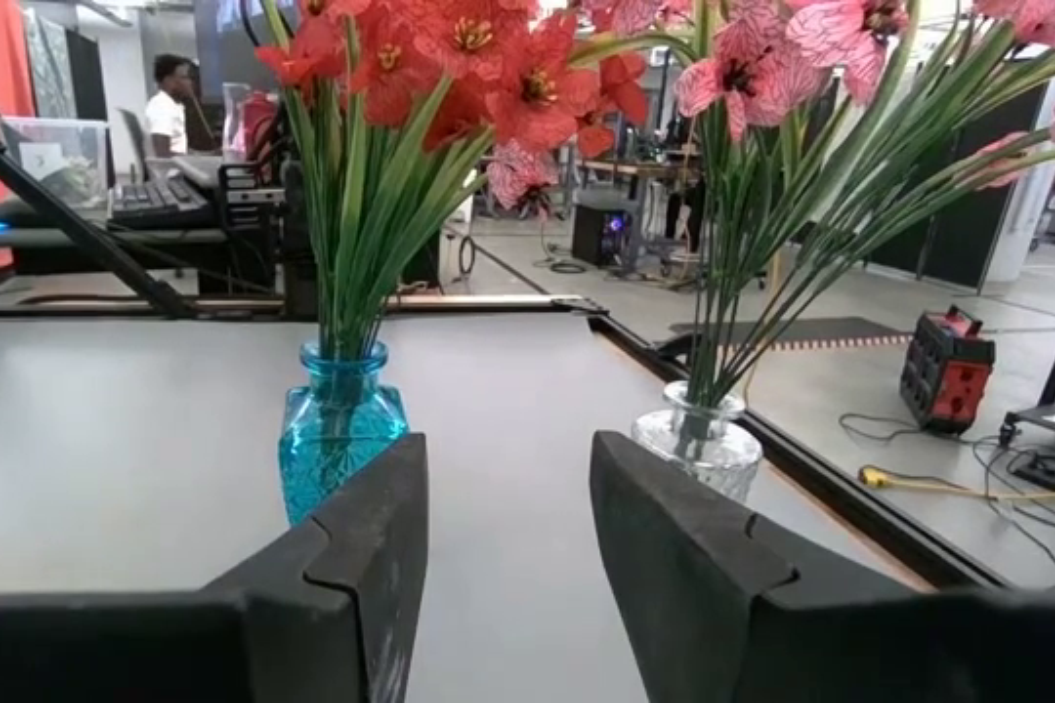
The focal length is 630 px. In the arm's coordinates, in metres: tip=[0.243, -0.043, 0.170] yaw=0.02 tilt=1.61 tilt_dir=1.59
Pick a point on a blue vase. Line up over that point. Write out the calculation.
Blue vase: pixel (340, 448)
Where the gripper would land: below the picture
Offset right in the picture: about -0.061 m
Offset up in the picture: about 0.192 m
Picture right, in the arm's axes = (cos(yaw), sin(yaw)) = (cos(0.02), sin(0.02)) = (1.000, 0.020)
Picture up, in the arm's axes = (-sin(yaw), cos(yaw)) = (-0.020, 1.000)
Move = offset right * picture right + offset up * picture up = -0.061 * (1.000, 0.020) + 0.192 * (-0.020, 1.000) = (-0.065, 0.191) m
Target = tip + move = (0.243, -0.043) + (-0.065, 0.191) = (0.178, 0.148) m
Length of the move = sqrt((-0.065)^2 + 0.191^2) = 0.202 m
Lined up already (within 0.02 m)? 0.202 >= 0.02, so no
